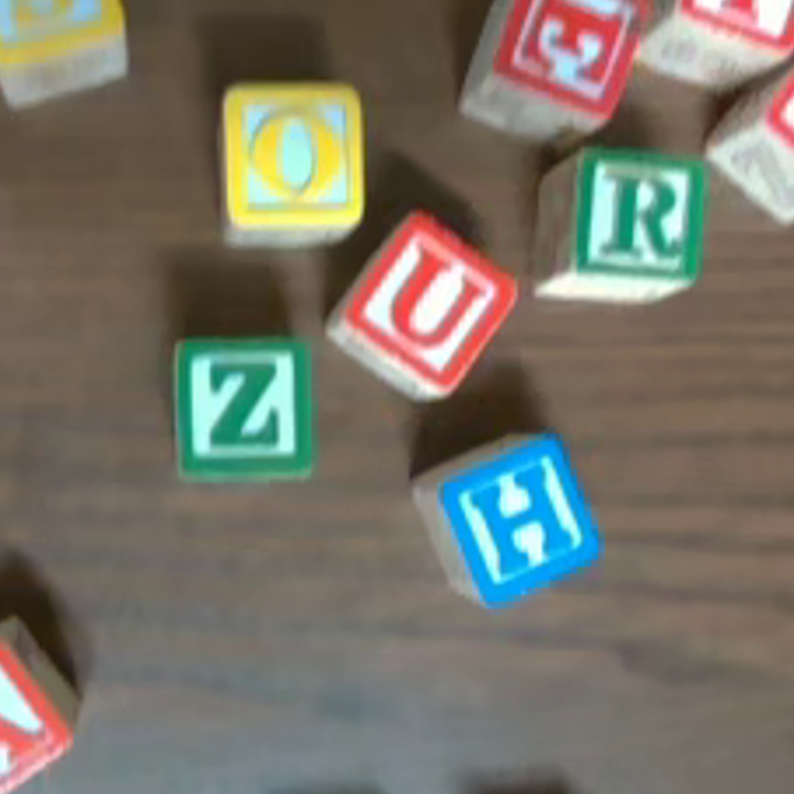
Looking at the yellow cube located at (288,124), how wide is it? 0.030 metres
